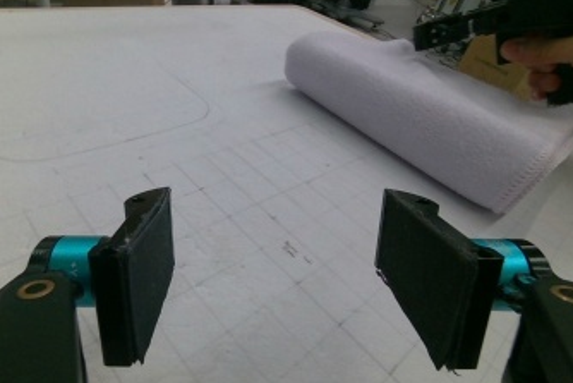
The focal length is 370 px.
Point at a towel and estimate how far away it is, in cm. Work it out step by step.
Location: (426, 112)
Endpoints: (285, 65), (555, 165)
Size in the image = sqrt((555 - 285)**2 + (165 - 65)**2) = 288 px
Real size ~ 19.0 cm
Distance = focal length * real size / size in the image = 370 * 19.0 / 288 = 24.4 cm
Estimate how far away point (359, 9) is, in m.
3.382
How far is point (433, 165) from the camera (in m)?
0.240
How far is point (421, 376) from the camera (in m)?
0.139
